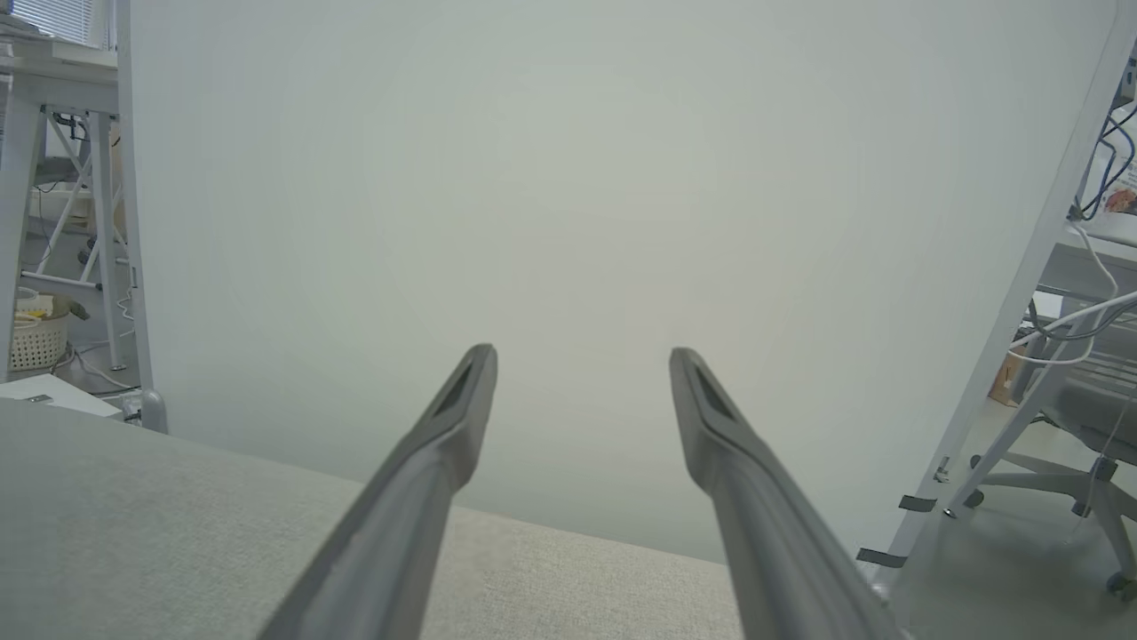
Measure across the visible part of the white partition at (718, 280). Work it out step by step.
Actual size ≈ 122.4 cm
Endpoints: (145, 280), (1036, 280)
Apparent size = 1036 - 145 = 891 px
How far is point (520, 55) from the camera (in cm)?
50.6
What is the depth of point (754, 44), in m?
0.461
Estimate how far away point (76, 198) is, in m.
2.102
